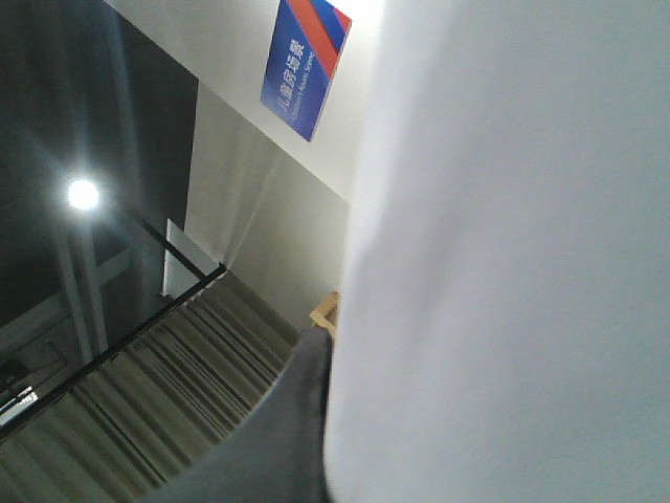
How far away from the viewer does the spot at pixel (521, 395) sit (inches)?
2.4 in
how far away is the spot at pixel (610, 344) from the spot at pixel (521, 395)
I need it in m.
0.012 m
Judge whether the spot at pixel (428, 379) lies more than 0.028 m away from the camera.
yes
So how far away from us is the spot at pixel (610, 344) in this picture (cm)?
5.7 cm
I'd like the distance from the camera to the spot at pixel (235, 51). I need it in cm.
206.3 cm
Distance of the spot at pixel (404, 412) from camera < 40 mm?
no
